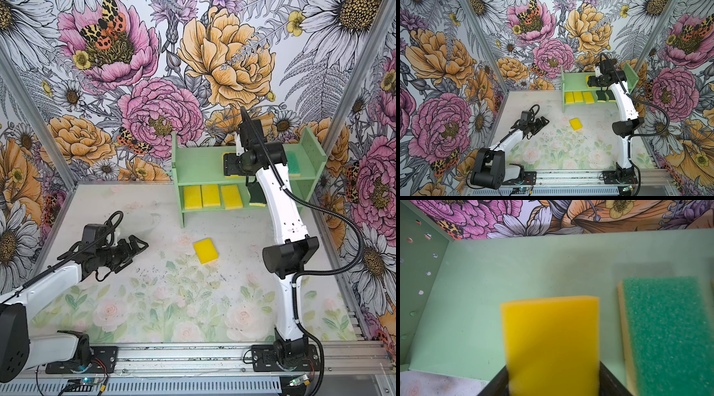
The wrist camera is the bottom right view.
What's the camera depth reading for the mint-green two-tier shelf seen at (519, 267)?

16.3 cm

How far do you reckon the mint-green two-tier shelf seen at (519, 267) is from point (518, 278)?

1.6 cm

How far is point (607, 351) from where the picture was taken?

12.1 cm

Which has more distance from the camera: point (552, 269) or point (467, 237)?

point (467, 237)

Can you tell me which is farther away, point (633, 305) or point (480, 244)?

point (480, 244)

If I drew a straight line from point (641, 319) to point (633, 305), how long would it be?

1.4 cm

